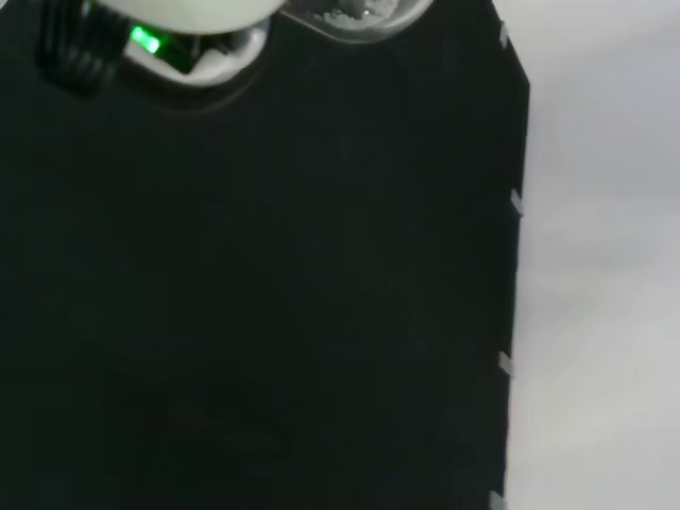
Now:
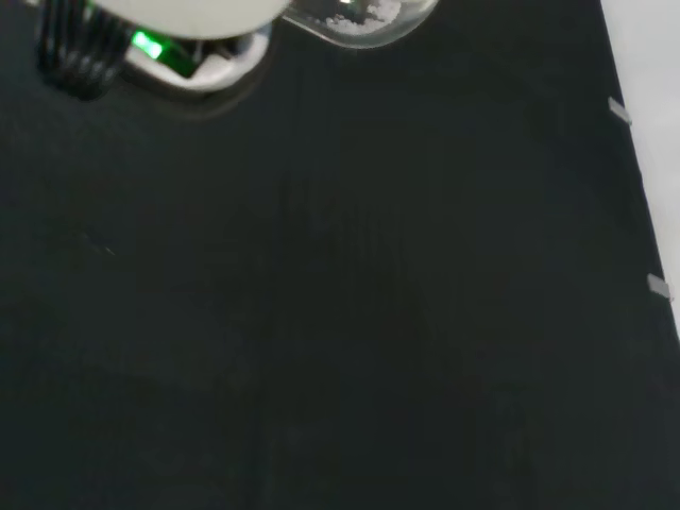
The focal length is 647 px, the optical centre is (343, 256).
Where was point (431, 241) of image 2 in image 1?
[350, 275]
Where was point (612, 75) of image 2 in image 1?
[520, 171]
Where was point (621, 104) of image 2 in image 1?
[519, 196]
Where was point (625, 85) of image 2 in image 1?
[527, 179]
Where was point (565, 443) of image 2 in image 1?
[403, 480]
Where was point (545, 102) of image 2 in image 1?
[466, 178]
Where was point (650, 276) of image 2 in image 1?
[501, 353]
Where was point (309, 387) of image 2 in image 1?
[220, 380]
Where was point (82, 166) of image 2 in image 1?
[81, 117]
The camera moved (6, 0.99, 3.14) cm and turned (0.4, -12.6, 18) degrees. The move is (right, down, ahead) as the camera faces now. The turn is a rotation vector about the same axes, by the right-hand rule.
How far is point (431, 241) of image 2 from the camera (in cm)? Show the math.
Same point in image 1: (350, 275)
Lens distortion: small
Without the rotation = (350, 275) rotated by (-0.4, 12.6, -18) degrees = (499, 254)
Shift in x = 499 − 431 = 68 px
Pixels from centre = 499 − 343 = 156 px
Depth = (focal length × move right − pixels from centre × move ahead) / shift = (647 × 6 − 156 × 3.14) / 68 = (3882 − 489.84) / 68 = 3392.16 / 68 = 49.9 cm
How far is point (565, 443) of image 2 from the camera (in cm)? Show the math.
Same point in image 1: (403, 480)
Lens distortion: small
Without the rotation = (403, 480) rotated by (-0.4, 12.6, -18) degrees = (623, 444)
Shift in x = 623 − 565 = 58 px
Pixels from centre = 623 − 343 = 280 px
Depth = (focal length × move right − pixels from centre × move ahead) / shift = (647 × 6 − 280 × 3.14) / 58 = (3882 − 879.2) / 58 = 3002.8 / 58 = 51.8 cm
